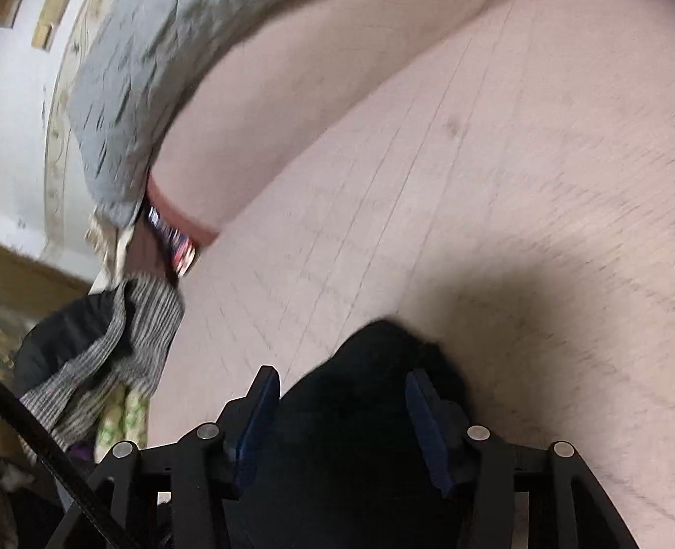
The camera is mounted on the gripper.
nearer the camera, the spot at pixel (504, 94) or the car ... car not visible
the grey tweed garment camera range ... 49.9 cm
